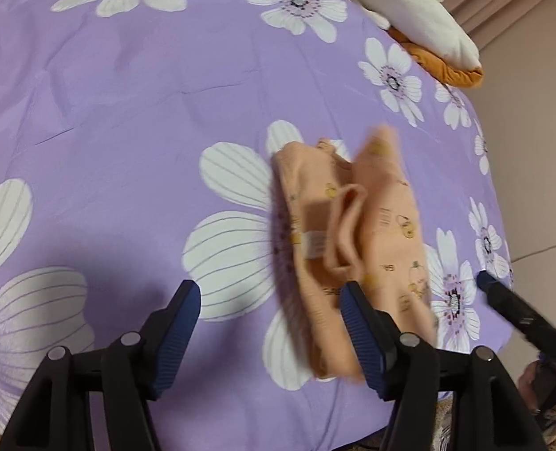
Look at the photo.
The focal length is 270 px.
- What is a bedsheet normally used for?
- Covering a mattress
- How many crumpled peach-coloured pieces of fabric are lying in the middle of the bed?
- One
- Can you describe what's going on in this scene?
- A crumpled peach-coloured cloth lies on a purple sheet printed with large white flowers. Black gripper fingers reach in from the bottom edge of the view, close to the cloth. Some white and orange fabric sits at the top right, beside a pale wall.
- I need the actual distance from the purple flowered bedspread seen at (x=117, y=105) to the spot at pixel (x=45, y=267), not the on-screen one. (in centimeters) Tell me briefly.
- Approximately 14.5 centimeters.
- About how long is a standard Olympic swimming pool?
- 50 metres
